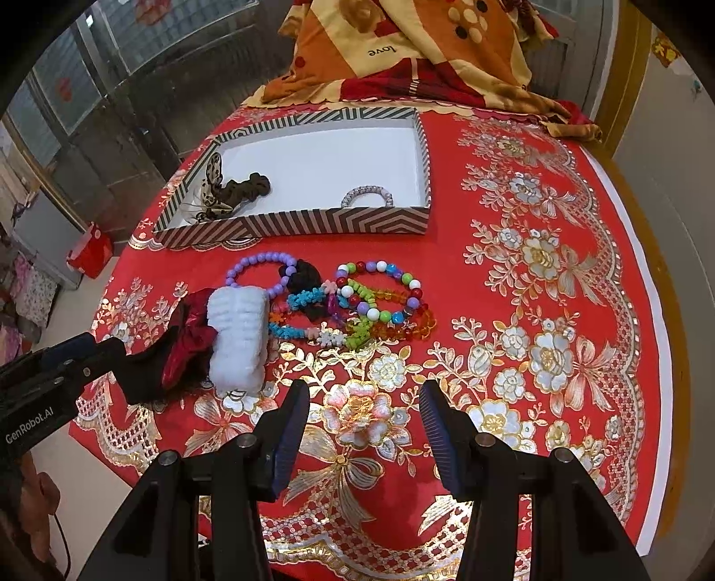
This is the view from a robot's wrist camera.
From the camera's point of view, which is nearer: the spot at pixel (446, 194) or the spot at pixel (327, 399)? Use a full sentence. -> Weighing the spot at pixel (446, 194) against the spot at pixel (327, 399) for camera distance, the nearer is the spot at pixel (327, 399).
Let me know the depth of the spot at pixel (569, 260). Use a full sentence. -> The spot at pixel (569, 260) is at a depth of 226 mm.
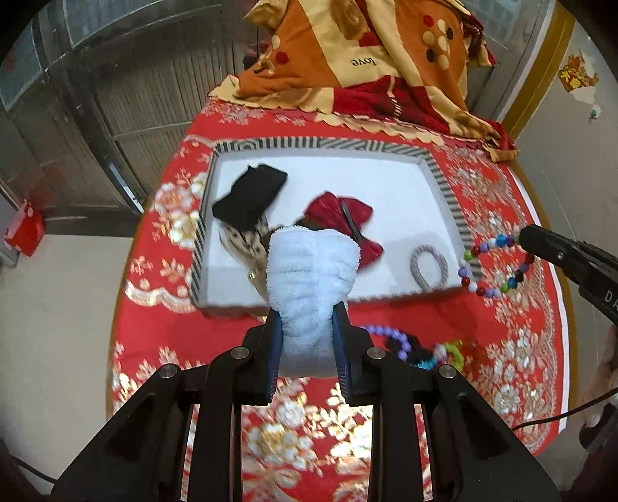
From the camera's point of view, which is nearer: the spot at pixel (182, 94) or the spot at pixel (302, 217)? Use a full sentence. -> Weighing the spot at pixel (182, 94) against the spot at pixel (302, 217) for camera distance, the nearer is the spot at pixel (302, 217).
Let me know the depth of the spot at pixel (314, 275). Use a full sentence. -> The spot at pixel (314, 275) is at a depth of 112 mm.
